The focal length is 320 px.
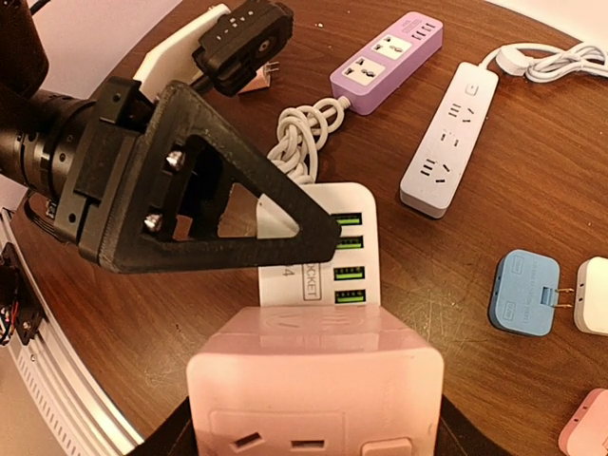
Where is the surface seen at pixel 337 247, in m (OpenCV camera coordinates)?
(0.011, 0.008, 0.126)

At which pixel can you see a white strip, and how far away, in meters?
(446, 142), 0.255 meters

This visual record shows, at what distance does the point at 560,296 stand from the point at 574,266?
0.033 metres

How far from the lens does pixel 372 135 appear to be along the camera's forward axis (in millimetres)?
305

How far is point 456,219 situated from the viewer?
259mm

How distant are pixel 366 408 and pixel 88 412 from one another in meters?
0.376

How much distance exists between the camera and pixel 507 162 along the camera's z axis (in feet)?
0.867

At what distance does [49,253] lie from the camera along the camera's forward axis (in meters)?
0.362

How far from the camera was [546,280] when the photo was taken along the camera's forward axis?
20.8 cm

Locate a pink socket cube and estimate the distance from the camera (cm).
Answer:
[313, 370], 6.4 cm

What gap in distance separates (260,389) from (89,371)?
353 millimetres

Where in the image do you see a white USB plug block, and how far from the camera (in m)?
(366, 257), 0.126 m

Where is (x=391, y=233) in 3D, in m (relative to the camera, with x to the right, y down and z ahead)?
(0.071, 0.006, 0.268)

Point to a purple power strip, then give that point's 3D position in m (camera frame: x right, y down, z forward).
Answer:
(385, 47), at (0.082, -0.191, 0.305)

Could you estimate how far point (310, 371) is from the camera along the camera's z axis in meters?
0.064

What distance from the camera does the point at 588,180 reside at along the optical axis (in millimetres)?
237

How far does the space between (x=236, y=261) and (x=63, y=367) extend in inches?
14.75

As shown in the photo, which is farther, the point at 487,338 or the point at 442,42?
the point at 442,42

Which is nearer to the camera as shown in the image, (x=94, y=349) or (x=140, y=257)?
(x=140, y=257)

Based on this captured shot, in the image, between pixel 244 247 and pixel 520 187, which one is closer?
pixel 244 247

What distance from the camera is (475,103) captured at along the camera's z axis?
0.262m
